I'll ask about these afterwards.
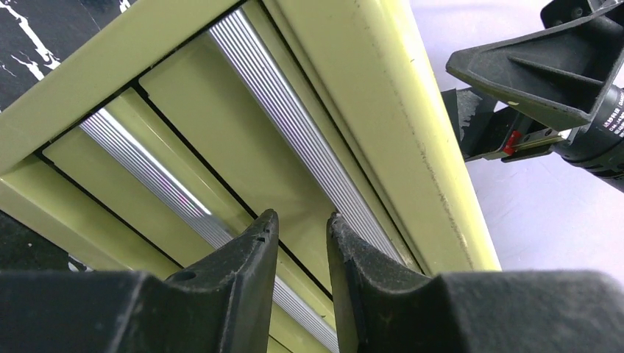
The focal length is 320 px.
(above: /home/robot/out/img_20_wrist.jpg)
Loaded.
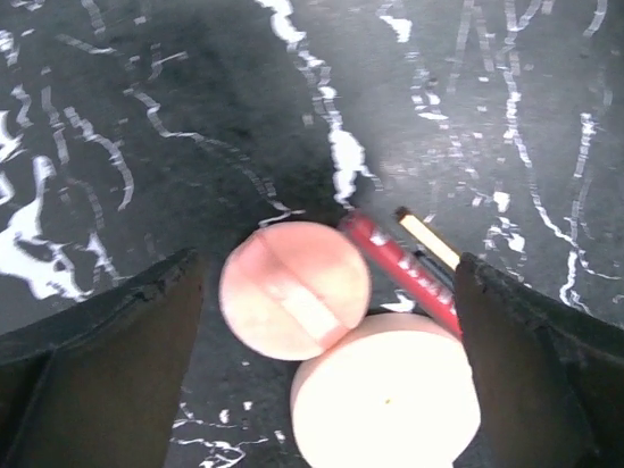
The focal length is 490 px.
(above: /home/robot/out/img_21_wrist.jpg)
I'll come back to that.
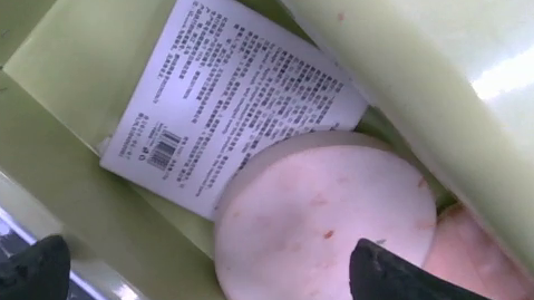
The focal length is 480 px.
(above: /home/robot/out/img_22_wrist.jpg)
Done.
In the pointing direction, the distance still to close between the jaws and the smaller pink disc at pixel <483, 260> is 19 mm.
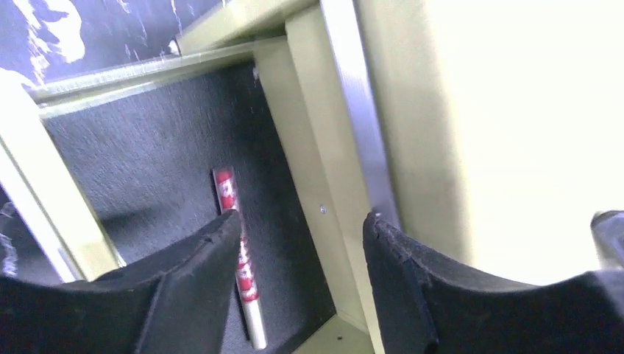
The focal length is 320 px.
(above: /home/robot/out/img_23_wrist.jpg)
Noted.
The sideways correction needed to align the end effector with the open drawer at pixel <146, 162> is 96 mm to the left.
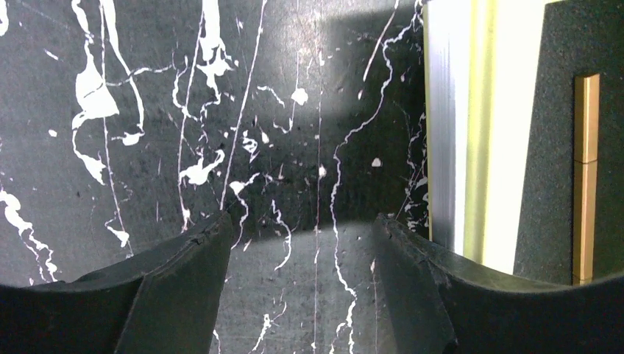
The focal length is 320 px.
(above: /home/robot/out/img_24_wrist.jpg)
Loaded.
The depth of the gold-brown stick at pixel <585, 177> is 156 mm.
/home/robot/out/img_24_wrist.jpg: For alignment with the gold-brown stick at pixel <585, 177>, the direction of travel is right.
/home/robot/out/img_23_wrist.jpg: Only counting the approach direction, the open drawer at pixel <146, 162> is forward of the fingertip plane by 51 mm.
